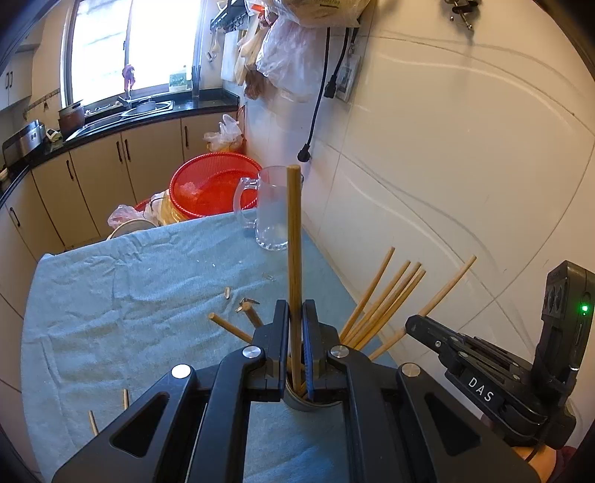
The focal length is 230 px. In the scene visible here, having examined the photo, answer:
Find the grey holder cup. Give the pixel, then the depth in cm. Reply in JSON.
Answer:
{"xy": [309, 406], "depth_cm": 19.5}

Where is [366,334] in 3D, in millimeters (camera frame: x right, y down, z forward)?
(72, 88, 212)

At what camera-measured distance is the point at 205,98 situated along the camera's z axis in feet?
4.07

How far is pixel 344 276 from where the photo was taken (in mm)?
619

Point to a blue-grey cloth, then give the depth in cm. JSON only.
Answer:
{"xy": [123, 297], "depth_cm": 31.5}

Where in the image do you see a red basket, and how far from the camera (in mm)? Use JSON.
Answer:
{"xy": [212, 186], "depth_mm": 836}

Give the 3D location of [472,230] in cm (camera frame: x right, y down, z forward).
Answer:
(27.0, -2.6, 27.0)

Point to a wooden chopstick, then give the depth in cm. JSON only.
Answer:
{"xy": [294, 238], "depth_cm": 9.8}

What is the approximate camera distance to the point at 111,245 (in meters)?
0.39

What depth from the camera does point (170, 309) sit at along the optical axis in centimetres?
32.6

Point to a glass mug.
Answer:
[272,212]

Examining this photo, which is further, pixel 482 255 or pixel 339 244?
pixel 339 244

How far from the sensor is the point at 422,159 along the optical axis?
12.67 inches

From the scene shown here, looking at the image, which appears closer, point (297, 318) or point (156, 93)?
point (297, 318)

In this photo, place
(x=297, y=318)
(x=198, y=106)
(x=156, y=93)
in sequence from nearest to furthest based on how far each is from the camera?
(x=297, y=318) → (x=198, y=106) → (x=156, y=93)

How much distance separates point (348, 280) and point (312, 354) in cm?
54.7

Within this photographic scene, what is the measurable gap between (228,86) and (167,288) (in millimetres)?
1468

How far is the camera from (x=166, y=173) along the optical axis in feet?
3.90

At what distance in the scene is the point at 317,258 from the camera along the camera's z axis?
1.511ft

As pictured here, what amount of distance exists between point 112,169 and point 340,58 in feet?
4.34

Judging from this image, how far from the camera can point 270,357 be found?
7.5 centimetres

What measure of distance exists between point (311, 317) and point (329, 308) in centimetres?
29.5

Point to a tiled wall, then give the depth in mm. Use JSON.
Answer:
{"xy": [446, 186], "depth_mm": 295}
